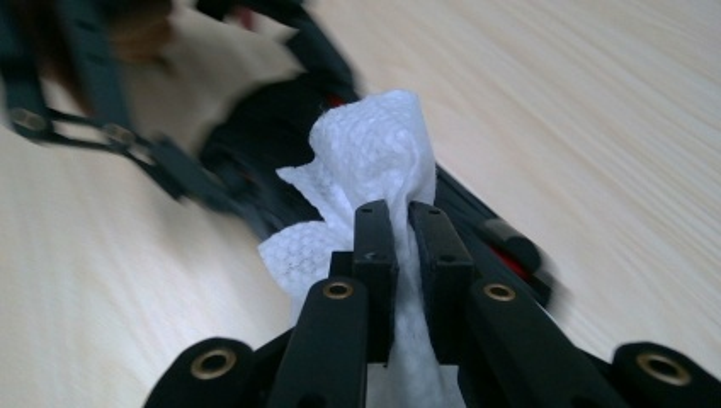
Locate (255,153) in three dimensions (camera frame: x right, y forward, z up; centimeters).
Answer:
(-3.9, 13.8, 1.9)

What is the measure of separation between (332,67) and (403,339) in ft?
0.392

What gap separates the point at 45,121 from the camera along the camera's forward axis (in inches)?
4.42

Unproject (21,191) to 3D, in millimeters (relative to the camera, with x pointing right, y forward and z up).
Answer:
(-151, 164, 6)

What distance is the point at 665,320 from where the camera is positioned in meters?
0.144

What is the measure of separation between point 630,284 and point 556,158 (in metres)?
0.066

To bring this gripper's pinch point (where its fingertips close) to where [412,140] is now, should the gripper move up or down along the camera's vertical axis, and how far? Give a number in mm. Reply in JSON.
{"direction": "up", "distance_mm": 23}

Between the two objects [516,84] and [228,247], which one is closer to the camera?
[228,247]

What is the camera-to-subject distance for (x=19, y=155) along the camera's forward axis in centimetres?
17.4

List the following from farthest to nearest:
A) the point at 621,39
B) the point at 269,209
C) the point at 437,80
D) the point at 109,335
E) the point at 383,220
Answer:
1. the point at 621,39
2. the point at 437,80
3. the point at 109,335
4. the point at 269,209
5. the point at 383,220

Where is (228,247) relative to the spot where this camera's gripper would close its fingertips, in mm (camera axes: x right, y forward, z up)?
(-64, 42, -12)

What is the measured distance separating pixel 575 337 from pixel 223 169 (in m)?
0.150

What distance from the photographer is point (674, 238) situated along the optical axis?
163mm

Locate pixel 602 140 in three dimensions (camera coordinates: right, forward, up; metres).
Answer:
(0.126, 0.191, 0.033)

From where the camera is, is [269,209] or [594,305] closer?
[269,209]

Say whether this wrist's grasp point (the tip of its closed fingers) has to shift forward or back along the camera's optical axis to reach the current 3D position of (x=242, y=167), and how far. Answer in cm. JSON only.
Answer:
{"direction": "forward", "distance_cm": 2.8}

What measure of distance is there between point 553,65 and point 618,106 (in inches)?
1.69

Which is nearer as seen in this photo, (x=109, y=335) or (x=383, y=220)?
(x=383, y=220)

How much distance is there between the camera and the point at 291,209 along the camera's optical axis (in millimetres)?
111

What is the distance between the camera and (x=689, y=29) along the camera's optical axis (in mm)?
243

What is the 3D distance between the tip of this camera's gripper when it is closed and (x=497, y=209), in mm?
77

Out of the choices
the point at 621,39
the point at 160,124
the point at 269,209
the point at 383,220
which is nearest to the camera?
the point at 383,220

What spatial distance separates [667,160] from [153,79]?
0.899 ft

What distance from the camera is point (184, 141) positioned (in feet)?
0.593

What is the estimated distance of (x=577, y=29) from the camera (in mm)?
239

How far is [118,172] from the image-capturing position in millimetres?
171

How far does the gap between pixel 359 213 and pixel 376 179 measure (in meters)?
0.013
